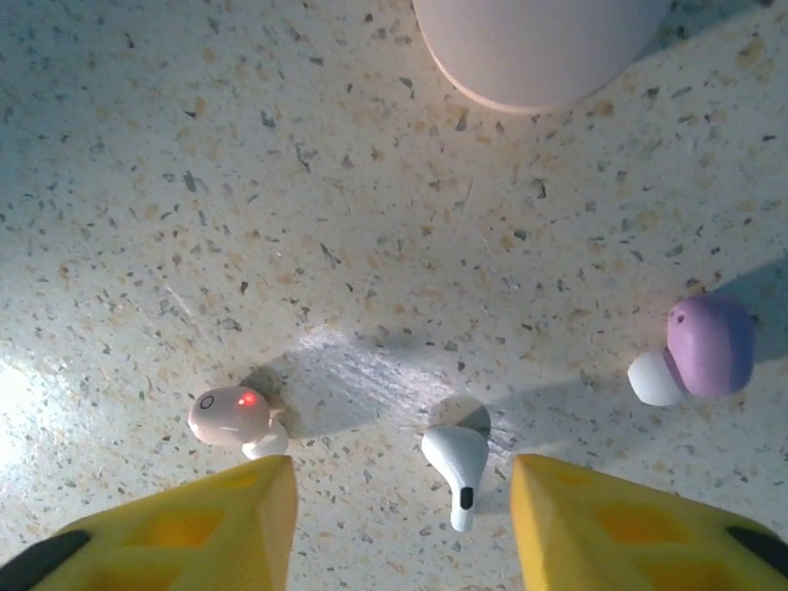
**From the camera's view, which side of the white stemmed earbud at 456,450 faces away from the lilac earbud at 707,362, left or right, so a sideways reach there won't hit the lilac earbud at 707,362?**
left

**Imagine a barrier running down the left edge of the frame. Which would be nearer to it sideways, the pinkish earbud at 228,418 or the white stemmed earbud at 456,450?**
the pinkish earbud

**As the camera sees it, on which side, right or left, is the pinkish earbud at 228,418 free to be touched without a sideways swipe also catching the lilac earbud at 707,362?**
left

